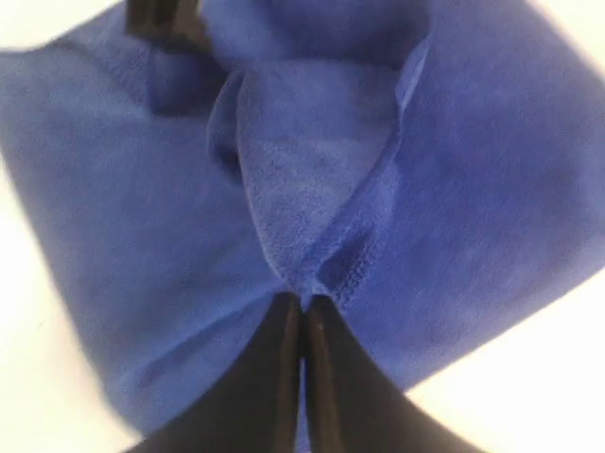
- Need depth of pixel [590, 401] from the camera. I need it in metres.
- 0.219 metres
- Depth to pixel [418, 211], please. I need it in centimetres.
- 24.2 centimetres
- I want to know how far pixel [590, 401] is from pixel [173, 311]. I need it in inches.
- 8.0 inches
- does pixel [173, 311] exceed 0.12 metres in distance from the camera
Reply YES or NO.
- YES
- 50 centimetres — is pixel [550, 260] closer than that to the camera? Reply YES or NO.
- YES
